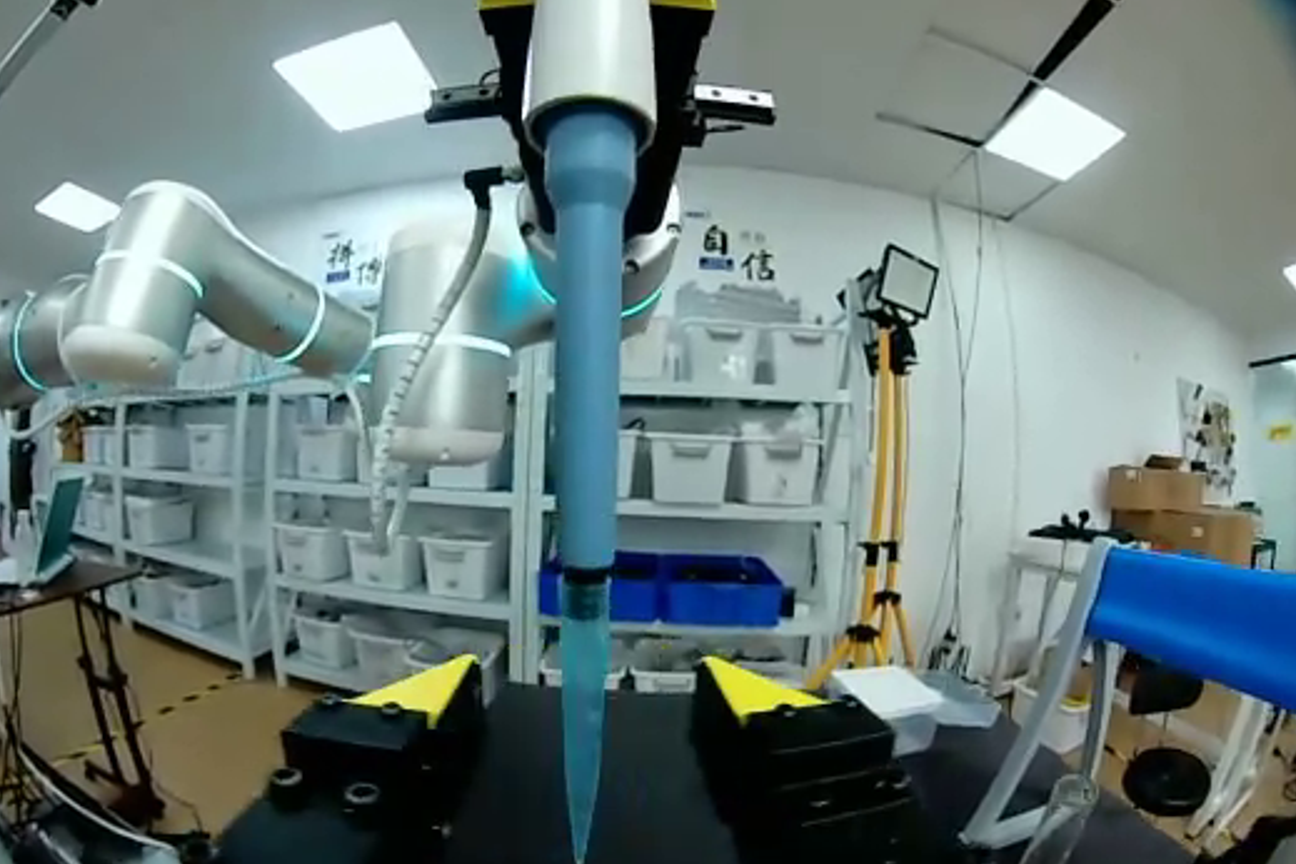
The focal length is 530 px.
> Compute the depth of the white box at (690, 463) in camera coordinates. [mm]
Around 1716 millimetres.
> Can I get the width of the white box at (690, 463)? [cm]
Approximately 25.0 centimetres.
